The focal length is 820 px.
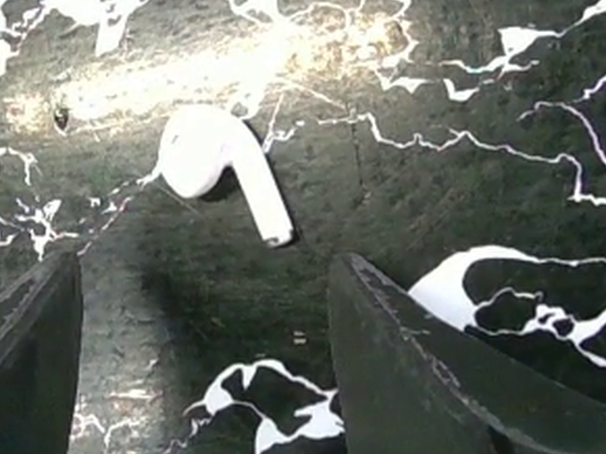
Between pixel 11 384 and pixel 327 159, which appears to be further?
pixel 327 159

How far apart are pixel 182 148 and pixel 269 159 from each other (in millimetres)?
17

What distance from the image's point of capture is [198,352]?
0.165 meters

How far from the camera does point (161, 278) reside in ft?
0.545

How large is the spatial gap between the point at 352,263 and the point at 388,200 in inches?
1.05

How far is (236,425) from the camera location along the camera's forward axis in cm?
16.5

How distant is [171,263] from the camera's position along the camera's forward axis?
0.543 ft

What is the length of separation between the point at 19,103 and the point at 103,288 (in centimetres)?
4.4

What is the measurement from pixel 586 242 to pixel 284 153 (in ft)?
0.187

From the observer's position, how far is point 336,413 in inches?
6.34

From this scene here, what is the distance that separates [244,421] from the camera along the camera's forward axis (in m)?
0.164

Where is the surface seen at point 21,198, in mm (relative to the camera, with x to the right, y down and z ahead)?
(-61, -6, 171)

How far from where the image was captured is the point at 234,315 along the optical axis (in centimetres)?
16.4

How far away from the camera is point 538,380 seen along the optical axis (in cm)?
9.1

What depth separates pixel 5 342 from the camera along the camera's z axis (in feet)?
0.318

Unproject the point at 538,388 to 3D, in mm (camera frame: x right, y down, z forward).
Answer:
(24, 16, 88)

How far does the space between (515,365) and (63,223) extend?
10.6 centimetres

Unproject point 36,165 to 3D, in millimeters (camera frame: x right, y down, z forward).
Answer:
(-57, -13, 170)

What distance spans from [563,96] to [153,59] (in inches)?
3.12

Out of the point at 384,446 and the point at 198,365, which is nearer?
the point at 384,446
